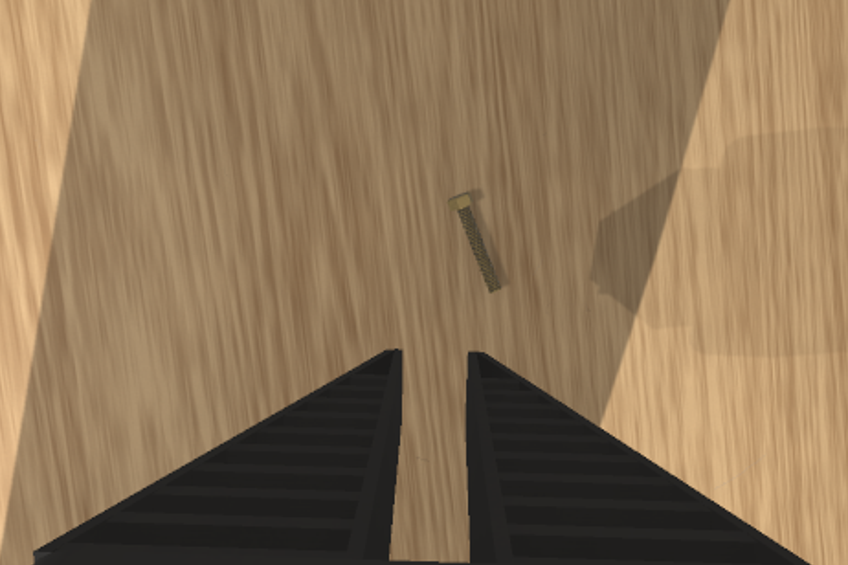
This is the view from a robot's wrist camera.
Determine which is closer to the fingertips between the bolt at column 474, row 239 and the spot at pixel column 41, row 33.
bolt at column 474, row 239

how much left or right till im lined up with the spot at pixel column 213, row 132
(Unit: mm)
left by 71

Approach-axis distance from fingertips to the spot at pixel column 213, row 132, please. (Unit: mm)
87

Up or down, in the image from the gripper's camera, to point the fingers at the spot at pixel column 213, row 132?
up

